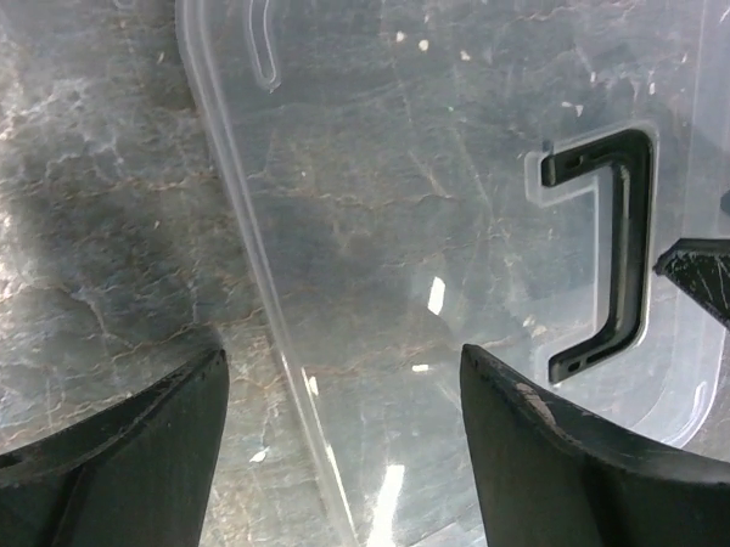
Prompt: Compared with the jaws, is the black handle on the left or the right?
Response: right

Prompt: Compared with the jaws, is the lid on the left or the right?
Response: right

Prompt: How much more must the gripper move forward for its fingers to be level with the lid? In cm, please. Round it.
Response: 5 centimetres

